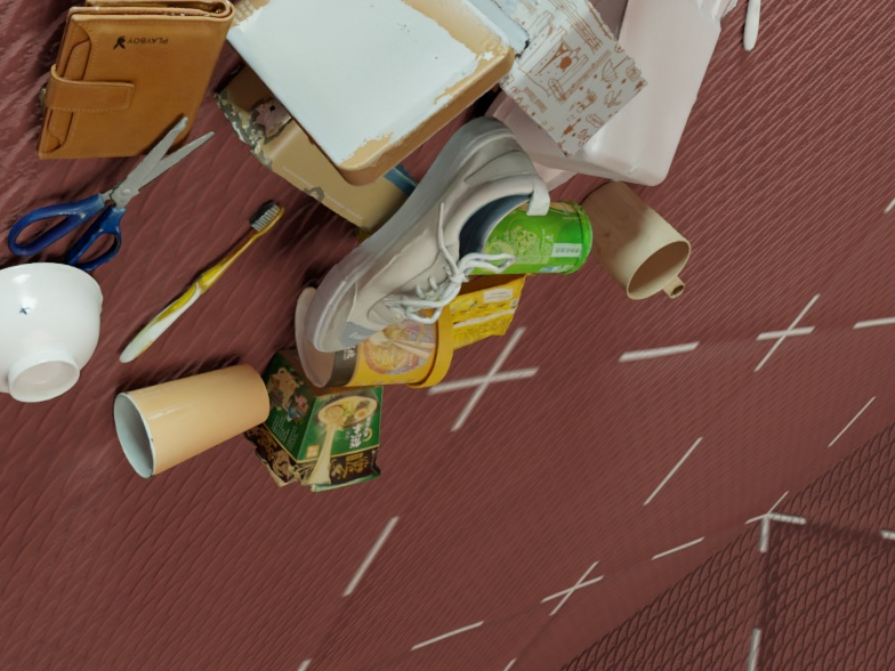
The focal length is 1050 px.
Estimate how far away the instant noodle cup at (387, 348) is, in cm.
96.9
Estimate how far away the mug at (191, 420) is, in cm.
94.4
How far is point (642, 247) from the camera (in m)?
1.094
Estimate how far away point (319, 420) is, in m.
0.973
